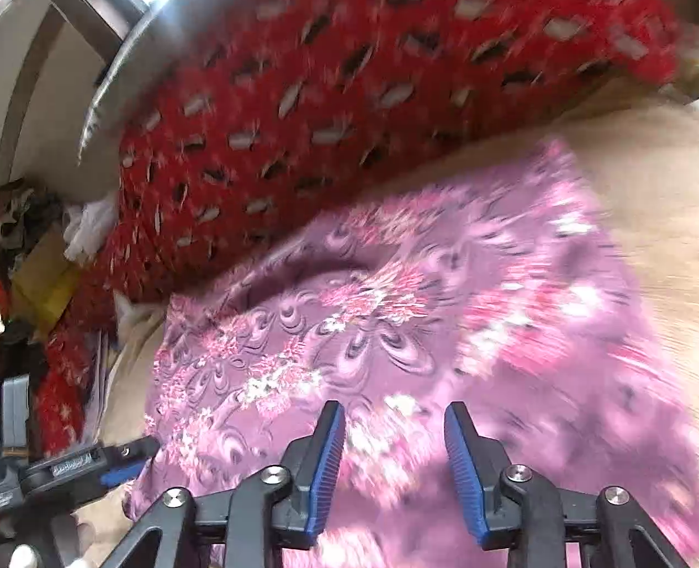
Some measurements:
Input: What is the depth value of point <504, 78> in cm? A rough figure will do.
Output: 26
Input: Measured from the camera, is point <226, 366> farther than point <538, 515>? (yes/no)
Output: yes
Input: For point <290, 288> and point <322, 447>, which is farther from the camera?
Output: point <290, 288>
Input: Which of point <310, 419> or point <280, 295> is the shorter distance from the camera?
Output: point <310, 419>
Input: Checking: how far is point <290, 288> from point <226, 366> in cm? A rough figure will do.
Output: 8
